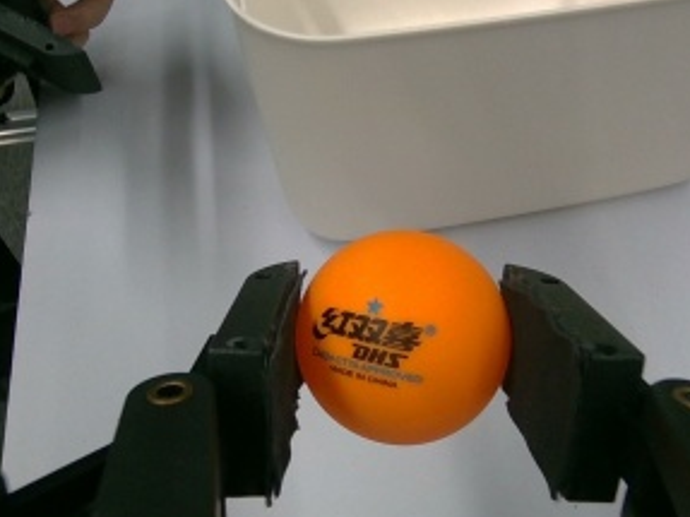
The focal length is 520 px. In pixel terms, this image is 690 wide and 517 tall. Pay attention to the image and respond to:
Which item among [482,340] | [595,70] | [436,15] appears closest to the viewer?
[482,340]

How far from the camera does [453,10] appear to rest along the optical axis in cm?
35.8

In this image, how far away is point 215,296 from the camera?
282 millimetres

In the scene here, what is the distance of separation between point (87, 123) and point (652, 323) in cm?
35.4

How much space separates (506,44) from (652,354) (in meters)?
0.181

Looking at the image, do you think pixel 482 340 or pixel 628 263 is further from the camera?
pixel 628 263

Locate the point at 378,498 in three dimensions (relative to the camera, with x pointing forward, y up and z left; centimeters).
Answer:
(23.5, -10.9, -1.5)

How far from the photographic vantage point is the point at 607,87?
20.0cm

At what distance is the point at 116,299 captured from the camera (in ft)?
0.927

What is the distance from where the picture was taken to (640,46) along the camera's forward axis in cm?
18.2

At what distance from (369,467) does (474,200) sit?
13.9cm

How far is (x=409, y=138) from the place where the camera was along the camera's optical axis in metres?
0.209

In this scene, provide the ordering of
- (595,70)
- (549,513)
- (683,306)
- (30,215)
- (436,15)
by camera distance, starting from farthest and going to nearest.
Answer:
(436,15) → (30,215) → (683,306) → (549,513) → (595,70)

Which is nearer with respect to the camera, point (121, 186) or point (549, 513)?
point (549, 513)

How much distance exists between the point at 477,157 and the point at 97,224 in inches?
8.52

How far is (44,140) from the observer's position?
13.08 inches

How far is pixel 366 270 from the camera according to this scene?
76mm

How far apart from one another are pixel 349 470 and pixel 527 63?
0.611 feet

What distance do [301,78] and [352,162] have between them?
0.172ft

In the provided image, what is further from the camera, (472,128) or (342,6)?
(342,6)

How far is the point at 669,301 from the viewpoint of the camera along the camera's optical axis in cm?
27.3

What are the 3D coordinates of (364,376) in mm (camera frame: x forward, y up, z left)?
(71, -16, -3)

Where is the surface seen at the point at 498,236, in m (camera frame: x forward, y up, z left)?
(0.293, 0.012, -0.086)
